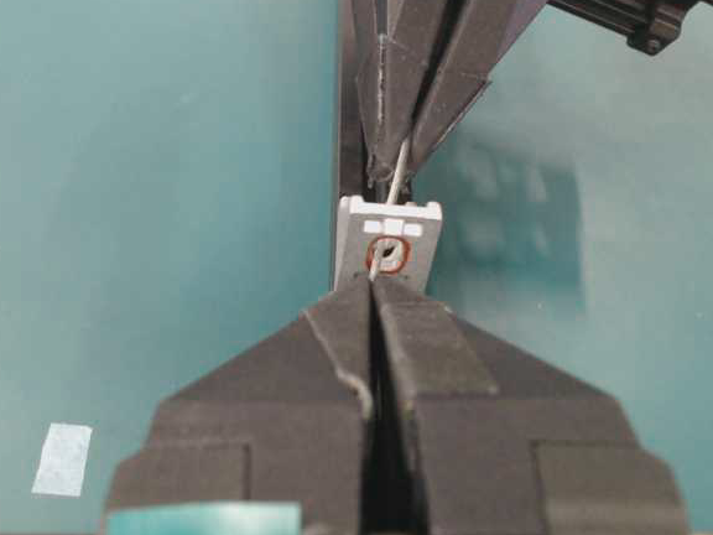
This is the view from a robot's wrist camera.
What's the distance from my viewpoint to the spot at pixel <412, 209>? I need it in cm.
16.2 cm.

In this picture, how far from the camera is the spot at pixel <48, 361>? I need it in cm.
20.3 cm.

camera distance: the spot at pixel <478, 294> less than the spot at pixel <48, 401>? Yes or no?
No.

